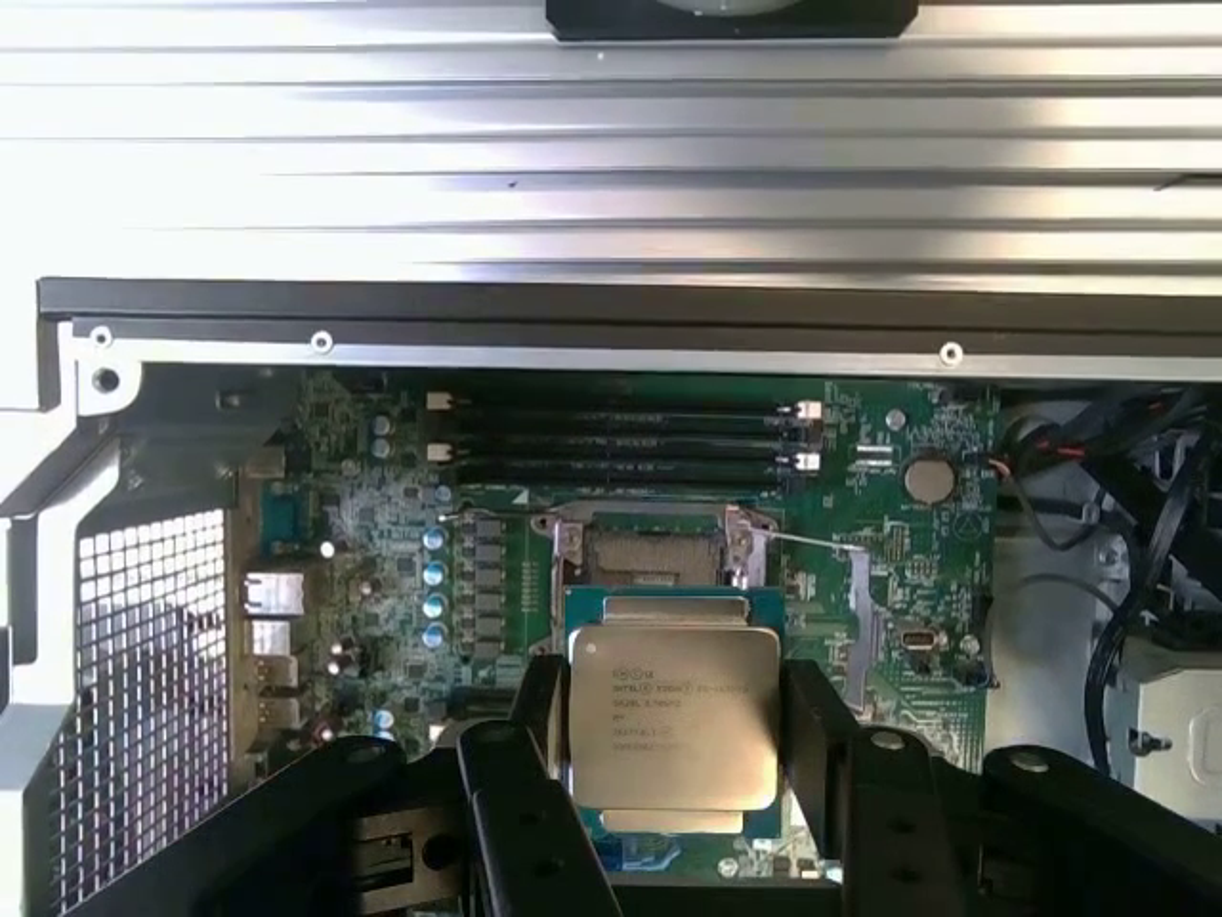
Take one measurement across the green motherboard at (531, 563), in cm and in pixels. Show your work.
True size ≈ 30.6 cm
Edge pixels: (264, 557), (989, 574)
Size in the image = √((989 - 264)² + (574 - 557)²) = 725 px
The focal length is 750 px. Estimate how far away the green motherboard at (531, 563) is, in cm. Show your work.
Depth = focal length · true size / size in the image = 750 · 30.6 / 725 = 31.7 cm
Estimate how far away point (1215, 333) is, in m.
0.164
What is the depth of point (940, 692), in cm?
32.1
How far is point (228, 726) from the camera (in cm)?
29.1
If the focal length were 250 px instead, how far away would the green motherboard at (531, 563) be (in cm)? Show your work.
Depth = focal length · true size / size in the image = 250 · 30.6 / 725 = 10.6 cm
